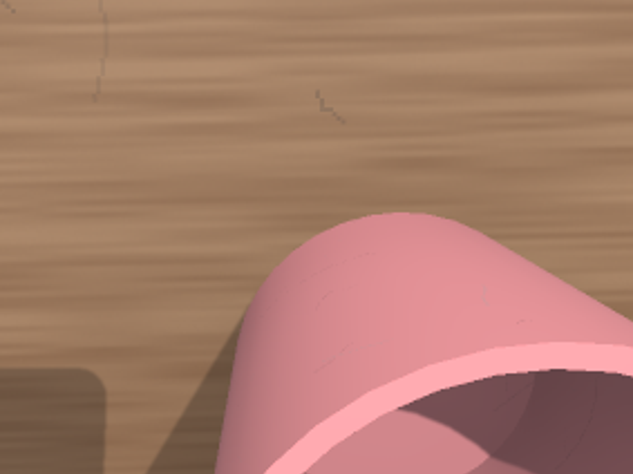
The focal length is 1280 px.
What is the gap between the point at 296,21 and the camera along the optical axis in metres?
0.198

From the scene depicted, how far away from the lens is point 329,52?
20.0 centimetres

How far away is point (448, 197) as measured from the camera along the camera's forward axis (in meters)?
0.211

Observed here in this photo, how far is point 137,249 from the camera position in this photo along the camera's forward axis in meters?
0.206

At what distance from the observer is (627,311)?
221 mm

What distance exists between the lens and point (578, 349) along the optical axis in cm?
13.2
